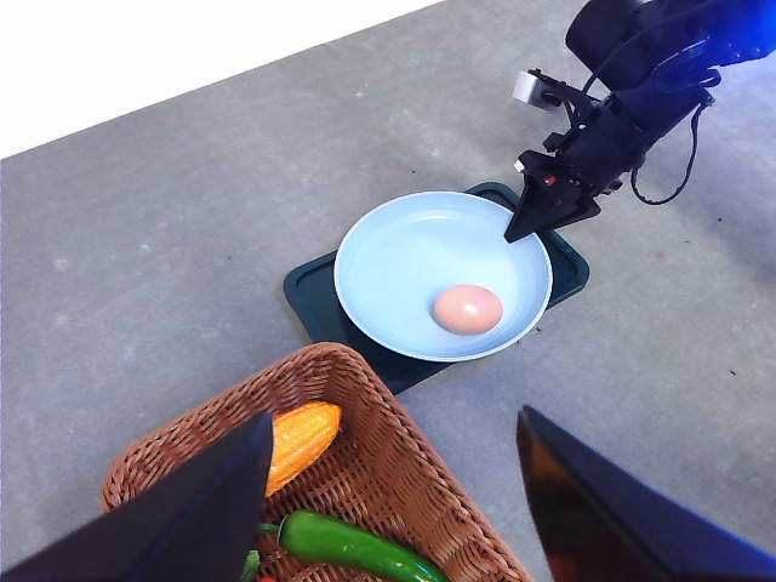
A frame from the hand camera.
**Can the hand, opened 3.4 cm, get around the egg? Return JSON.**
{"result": false}

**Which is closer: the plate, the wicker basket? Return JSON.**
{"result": "wicker basket"}

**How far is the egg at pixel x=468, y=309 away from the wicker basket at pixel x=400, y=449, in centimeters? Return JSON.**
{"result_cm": 14.7}

